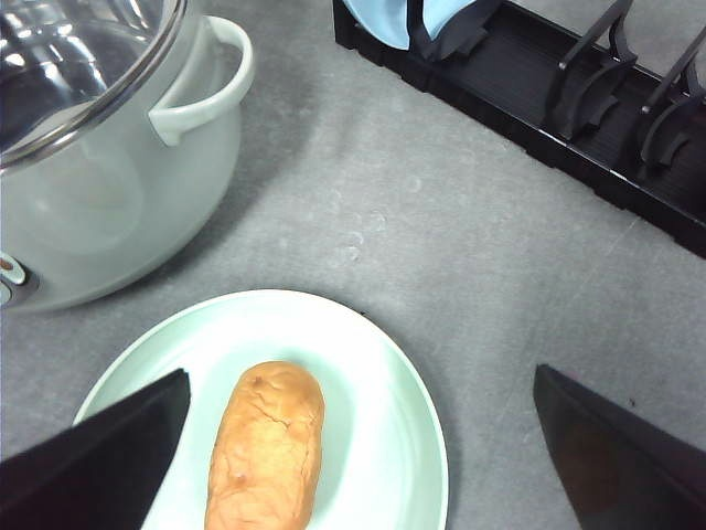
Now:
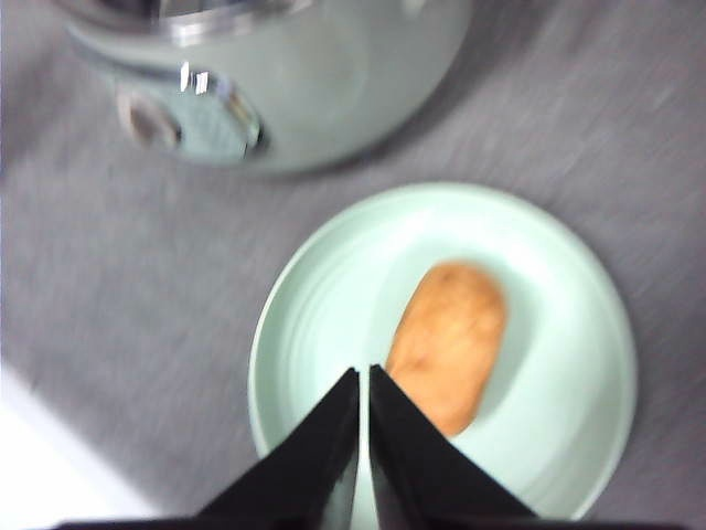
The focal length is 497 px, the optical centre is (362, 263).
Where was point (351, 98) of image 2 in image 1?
[128, 224]
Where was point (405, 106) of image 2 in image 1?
[191, 221]
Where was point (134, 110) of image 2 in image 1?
out of view
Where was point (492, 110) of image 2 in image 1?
[280, 213]
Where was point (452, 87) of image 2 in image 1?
[240, 196]
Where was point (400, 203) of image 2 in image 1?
[203, 315]
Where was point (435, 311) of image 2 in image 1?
[248, 423]
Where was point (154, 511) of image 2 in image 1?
out of view
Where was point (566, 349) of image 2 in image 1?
[382, 423]
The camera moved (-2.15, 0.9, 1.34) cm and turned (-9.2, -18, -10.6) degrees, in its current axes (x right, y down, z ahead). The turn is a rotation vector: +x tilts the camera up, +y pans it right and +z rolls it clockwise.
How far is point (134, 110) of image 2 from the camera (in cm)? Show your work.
In image 1: out of view, so can't triangulate
Depth by eye ≈ 26.4 cm
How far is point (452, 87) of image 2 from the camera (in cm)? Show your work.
In image 1: (240, 196)
Lens distortion: small
Without the rotation = (240, 196) rotated by (9.2, 18, 10.6) degrees = (419, 107)
Disparity in x = 419 − 452 = -33 px
Pixels from centre = 419 − 362 = 57 px
Depth = (focal length × move right − pixels from centre × move ahead) / disparity = (497 × (-2.15) − 57 × 1.34) / (-33) = (-1068.55 − 76.38) / (-33) = -1144.93 / (-33) = 34.7 cm
